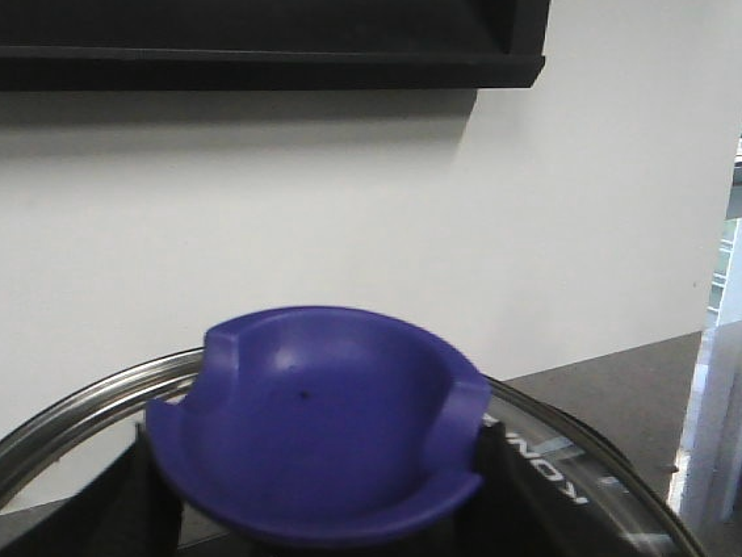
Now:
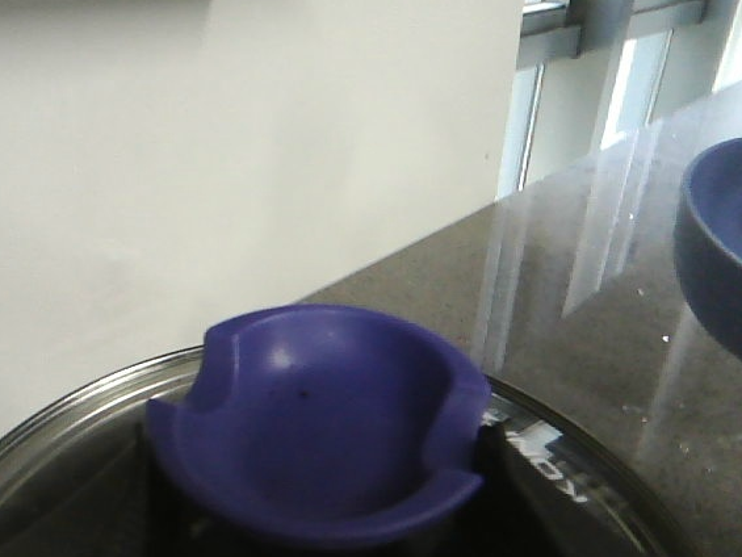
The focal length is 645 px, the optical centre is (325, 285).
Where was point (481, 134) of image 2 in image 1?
[689, 265]
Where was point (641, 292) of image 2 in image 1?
out of view
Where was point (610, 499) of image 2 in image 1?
moved
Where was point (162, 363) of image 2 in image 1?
moved
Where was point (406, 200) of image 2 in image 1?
[607, 313]
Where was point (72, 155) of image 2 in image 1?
[353, 243]
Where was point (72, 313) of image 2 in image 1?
hidden
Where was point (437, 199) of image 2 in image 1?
[640, 317]
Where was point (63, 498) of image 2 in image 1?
on the gripper
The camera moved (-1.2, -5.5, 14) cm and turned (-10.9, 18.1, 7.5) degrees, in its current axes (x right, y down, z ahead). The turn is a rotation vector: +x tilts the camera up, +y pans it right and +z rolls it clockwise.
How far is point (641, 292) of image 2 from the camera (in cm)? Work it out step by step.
In image 1: out of view, so can't triangulate
Depth ≈ 59.3 cm
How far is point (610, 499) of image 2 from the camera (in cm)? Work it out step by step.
In image 1: it moved, so can't triangulate
Depth ≈ 14.8 cm
